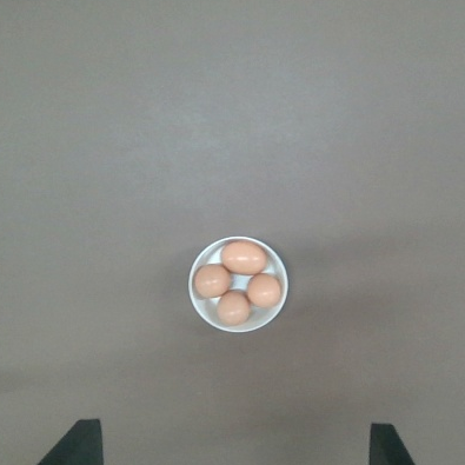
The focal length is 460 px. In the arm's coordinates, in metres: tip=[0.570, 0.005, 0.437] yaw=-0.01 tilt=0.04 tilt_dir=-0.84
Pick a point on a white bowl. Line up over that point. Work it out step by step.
White bowl: at (260, 317)
Going straight down, the gripper lands at: (249, 269)
Error right in the picture: about 0.013 m
Error up in the picture: about -0.061 m
Picture right, in the arm's axes = (cos(yaw), sin(yaw)) = (cos(-0.01), sin(-0.01)) = (1.000, -0.010)
Picture up, in the arm's axes = (-sin(yaw), cos(yaw)) = (0.010, 1.000)
Move = error right * picture right + error up * picture up = 0.013 * (1.000, -0.010) + (-0.061) * (0.010, 1.000) = (0.012, -0.061) m
Target = tip + move = (0.570, 0.005) + (0.012, -0.061) = (0.582, -0.056) m
Distance to move = sqrt(0.012^2 + (-0.061)^2) = 0.062 m
Lined up before the move (within 0.02 m)? 0.062 >= 0.02, so no
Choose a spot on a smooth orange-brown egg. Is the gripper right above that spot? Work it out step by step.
Smooth orange-brown egg: at (234, 309)
Going straight down, the gripper lands at: (249, 269)
Error right in the picture: about -0.019 m
Error up in the picture: about -0.046 m
Picture right, in the arm's axes = (cos(yaw), sin(yaw)) = (cos(-0.01), sin(-0.01)) = (1.000, -0.010)
Picture up, in the arm's axes = (-sin(yaw), cos(yaw)) = (0.010, 1.000)
Move = error right * picture right + error up * picture up = -0.019 * (1.000, -0.010) + (-0.046) * (0.010, 1.000) = (-0.019, -0.046) m
Target = tip + move = (0.570, 0.005) + (-0.019, -0.046) = (0.551, -0.041) m
Distance to move = sqrt((-0.019)^2 + (-0.046)^2) = 0.050 m
Lined up (within 0.02 m)? 0.050 >= 0.02, so no
